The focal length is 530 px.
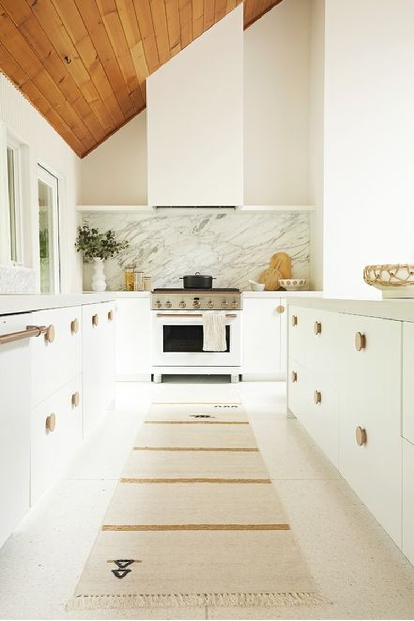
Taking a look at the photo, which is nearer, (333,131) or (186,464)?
(186,464)

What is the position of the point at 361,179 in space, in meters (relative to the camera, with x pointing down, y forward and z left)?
(-1.13, 4.59, -1.34)

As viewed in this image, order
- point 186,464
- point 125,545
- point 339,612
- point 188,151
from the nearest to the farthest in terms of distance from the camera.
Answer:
point 339,612
point 125,545
point 186,464
point 188,151

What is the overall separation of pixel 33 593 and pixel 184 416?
1919 mm

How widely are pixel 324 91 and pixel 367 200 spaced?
3.31 feet

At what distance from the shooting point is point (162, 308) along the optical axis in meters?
4.53

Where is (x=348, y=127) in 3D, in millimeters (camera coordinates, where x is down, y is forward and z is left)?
(-1570, 4555, -1219)

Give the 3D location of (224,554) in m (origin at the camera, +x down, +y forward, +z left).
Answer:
(0.71, 1.54, -0.05)

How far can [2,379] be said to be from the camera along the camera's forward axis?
53.4 inches

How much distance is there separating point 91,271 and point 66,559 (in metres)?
3.82

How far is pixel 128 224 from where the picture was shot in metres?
5.10

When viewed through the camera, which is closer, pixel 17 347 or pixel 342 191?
pixel 17 347

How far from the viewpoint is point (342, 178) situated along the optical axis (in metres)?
4.58

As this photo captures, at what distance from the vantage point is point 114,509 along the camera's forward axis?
1.88m

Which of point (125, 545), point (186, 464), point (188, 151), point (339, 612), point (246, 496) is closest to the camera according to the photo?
point (339, 612)

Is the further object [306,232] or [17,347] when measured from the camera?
[306,232]

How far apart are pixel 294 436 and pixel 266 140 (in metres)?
3.27

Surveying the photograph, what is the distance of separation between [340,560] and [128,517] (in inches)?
28.1

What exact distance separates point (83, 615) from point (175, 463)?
1119 mm

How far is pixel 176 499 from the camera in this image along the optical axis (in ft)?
6.44

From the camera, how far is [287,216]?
5.11 m

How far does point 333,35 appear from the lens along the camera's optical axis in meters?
4.55

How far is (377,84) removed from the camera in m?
4.57
